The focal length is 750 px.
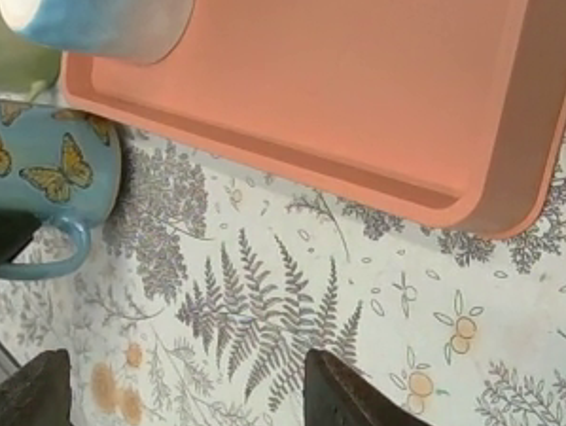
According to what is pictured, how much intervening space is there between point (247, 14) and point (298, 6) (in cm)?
3.8

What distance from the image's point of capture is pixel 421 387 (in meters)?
0.344

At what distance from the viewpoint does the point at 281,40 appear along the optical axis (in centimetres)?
38.7

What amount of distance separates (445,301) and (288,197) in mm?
109

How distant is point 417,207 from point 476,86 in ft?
0.173

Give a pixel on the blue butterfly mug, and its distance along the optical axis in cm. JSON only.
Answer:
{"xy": [25, 165], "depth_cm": 45.9}

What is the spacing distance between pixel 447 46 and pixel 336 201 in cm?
9.9

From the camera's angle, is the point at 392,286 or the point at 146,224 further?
the point at 146,224

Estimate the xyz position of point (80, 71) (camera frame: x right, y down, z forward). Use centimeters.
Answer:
(-14.3, -10.0, 52.0)

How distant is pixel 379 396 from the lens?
0.115m

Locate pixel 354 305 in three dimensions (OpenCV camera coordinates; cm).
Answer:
(3.5, 4.6, 37.2)

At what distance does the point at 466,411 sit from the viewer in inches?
12.85

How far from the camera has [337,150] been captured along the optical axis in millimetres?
359

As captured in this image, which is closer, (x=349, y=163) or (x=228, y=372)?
(x=349, y=163)

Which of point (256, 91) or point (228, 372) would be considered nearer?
point (256, 91)

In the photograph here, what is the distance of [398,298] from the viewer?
0.353m

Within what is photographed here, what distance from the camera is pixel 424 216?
297 millimetres

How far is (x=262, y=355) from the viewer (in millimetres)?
421
